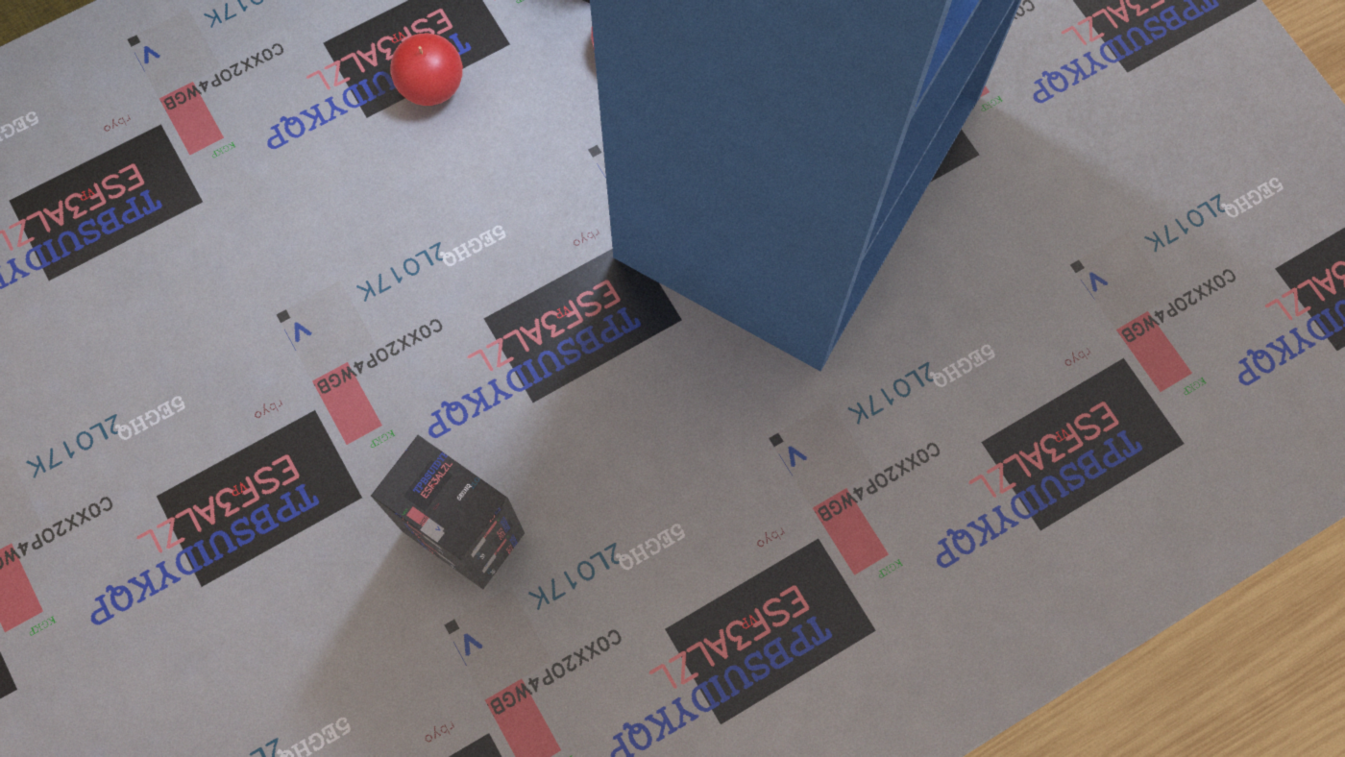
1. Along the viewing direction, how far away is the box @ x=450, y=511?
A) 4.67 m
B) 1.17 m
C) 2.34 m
B
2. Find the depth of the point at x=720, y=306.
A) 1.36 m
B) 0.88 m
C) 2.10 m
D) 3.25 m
A
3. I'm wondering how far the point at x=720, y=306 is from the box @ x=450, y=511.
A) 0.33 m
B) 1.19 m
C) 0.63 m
A
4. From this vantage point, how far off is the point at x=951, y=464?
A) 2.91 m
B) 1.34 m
B
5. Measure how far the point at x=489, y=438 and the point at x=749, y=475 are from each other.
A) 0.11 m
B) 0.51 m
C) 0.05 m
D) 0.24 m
D
